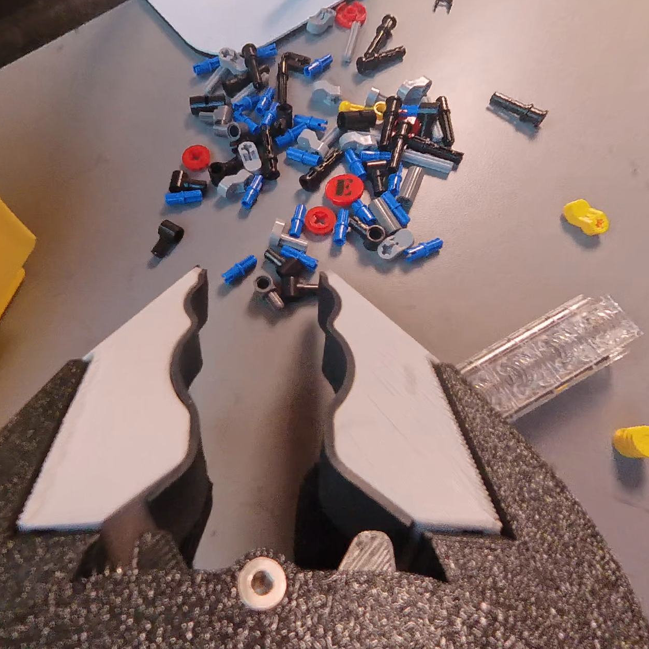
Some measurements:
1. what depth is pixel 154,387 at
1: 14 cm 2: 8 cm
2
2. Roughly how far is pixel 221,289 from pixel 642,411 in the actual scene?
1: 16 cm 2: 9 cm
1
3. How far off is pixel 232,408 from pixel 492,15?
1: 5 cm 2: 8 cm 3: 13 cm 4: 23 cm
4
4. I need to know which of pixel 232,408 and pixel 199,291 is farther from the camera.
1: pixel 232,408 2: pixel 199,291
1
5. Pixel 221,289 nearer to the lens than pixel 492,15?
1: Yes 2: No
1
